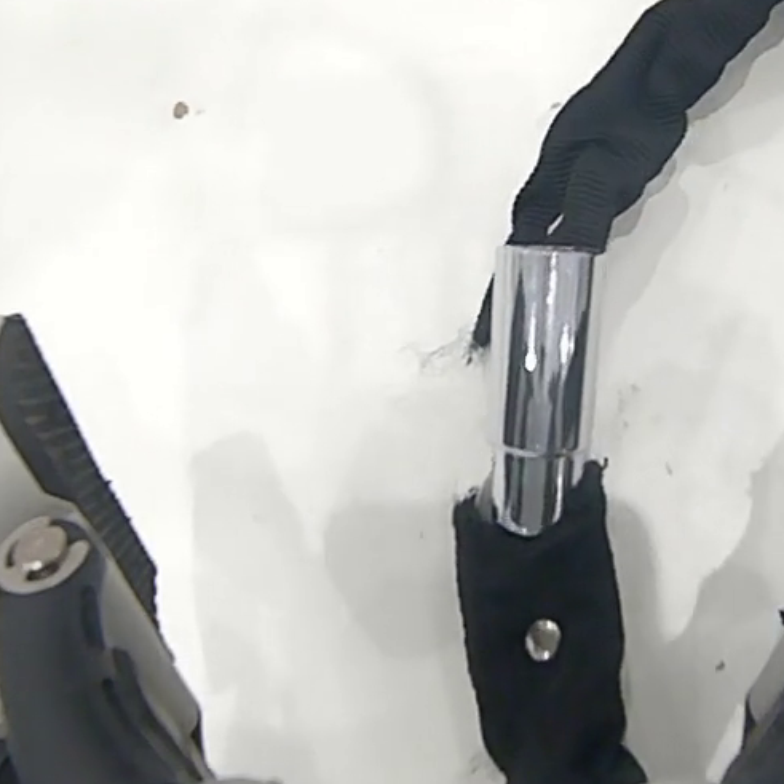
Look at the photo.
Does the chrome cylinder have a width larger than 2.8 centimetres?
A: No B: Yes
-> A
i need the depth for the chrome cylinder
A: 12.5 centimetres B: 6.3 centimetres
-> A
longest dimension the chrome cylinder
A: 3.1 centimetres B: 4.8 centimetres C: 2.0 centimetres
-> B
